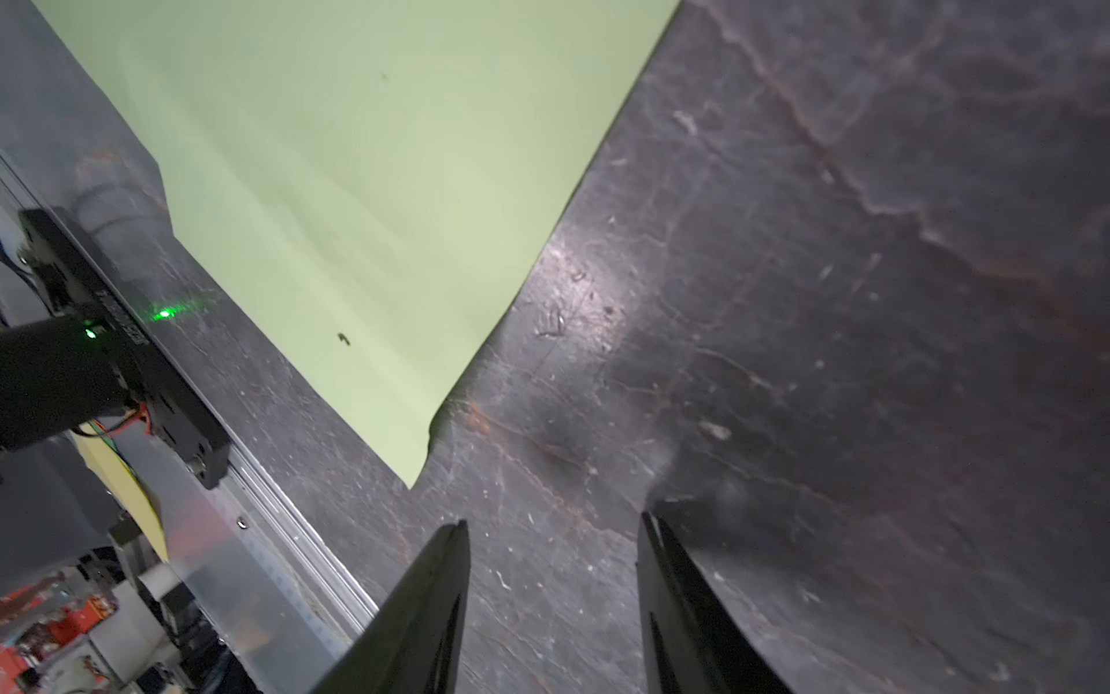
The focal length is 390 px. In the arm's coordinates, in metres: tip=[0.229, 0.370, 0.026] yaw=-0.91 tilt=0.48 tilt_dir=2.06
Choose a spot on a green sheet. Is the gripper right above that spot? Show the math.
Green sheet: pixel (372, 143)
Going straight down, the gripper lands at: (577, 505)
Gap right in the picture ≈ -0.057 m
Gap up in the picture ≈ 0.088 m
Picture right, in the arm's axes = (cos(yaw), sin(yaw)) = (cos(-0.91), sin(-0.91)) = (0.614, -0.790)
Picture up, in the arm's axes = (-sin(yaw), cos(yaw)) = (0.790, 0.614)
Move = gap right × picture right + gap up × picture up = -0.057 × (0.614, -0.790) + 0.088 × (0.790, 0.614) = (0.035, 0.099) m
Goal = tip + move = (0.229, 0.370) + (0.035, 0.099) = (0.264, 0.469) m
Length of the move = √(0.035² + 0.099²) = 0.105 m
Lined up (within 0.02 m)? 0.105 ≥ 0.02, so no
